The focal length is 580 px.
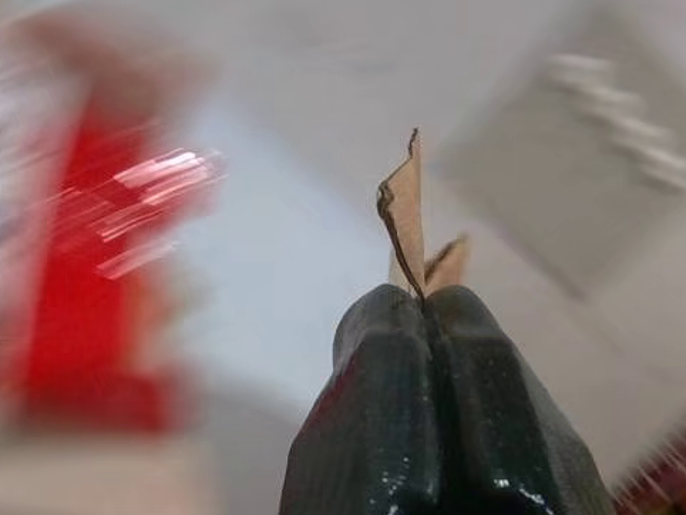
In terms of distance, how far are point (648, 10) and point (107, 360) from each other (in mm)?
859

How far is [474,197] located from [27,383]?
736 millimetres

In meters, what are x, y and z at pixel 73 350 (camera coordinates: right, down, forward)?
(-0.065, 0.023, 0.141)

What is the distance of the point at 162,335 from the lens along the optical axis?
161 mm

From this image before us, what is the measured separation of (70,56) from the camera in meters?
0.193

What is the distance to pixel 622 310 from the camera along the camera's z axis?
832 mm

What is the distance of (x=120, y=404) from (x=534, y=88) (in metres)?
0.764

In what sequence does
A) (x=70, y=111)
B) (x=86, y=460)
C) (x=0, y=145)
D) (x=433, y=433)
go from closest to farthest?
(x=433, y=433) → (x=86, y=460) → (x=0, y=145) → (x=70, y=111)

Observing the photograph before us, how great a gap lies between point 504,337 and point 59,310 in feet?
0.379

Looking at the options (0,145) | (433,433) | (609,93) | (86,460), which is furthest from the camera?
(609,93)

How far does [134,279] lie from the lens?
16.7 centimetres

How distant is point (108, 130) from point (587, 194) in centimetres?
74.1

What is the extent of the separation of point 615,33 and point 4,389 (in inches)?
33.51

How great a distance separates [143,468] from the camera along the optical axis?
0.462 ft

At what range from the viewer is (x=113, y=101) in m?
0.201

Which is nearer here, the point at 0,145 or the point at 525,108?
the point at 0,145

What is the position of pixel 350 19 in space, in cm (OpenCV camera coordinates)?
(1.1, -32.4, 78.9)

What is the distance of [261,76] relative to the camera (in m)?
0.806

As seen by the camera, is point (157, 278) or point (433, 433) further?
point (157, 278)

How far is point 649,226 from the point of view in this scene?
2.644 ft

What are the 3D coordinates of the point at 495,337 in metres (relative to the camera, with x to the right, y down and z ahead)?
(0.020, 0.010, 0.072)

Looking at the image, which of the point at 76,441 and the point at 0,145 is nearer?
the point at 76,441

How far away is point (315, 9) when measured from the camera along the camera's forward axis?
0.790m
